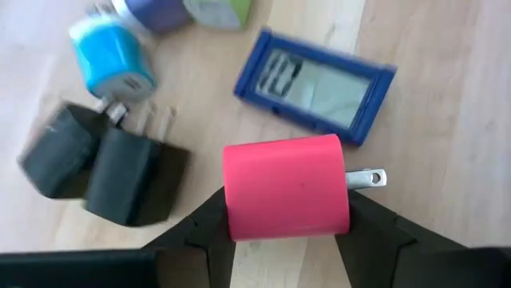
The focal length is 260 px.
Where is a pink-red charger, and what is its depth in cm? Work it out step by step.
Pixel: (285, 198)
Opposite edges: (225, 195), (386, 179)
Span in pixels = √((386 - 225)² + (195 - 179)²) = 162 px
True span ≈ 5.6 cm
Distance from the camera = focal length · true span / span in pixels = 260 · 5.6 / 162 = 9.0 cm
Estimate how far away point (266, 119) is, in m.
0.13
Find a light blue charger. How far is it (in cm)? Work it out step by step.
Pixel: (112, 65)
Opposite edges: (79, 70), (143, 48)
Span in pixels = √((143 - 79)² + (70 - 48)²) = 68 px
True span ≈ 3.2 cm
Distance from the camera = focal length · true span / span in pixels = 260 · 3.2 / 68 = 12.2 cm
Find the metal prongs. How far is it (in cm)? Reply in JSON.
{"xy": [366, 176], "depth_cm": 9.2}
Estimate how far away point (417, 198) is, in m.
0.11
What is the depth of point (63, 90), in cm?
16.6
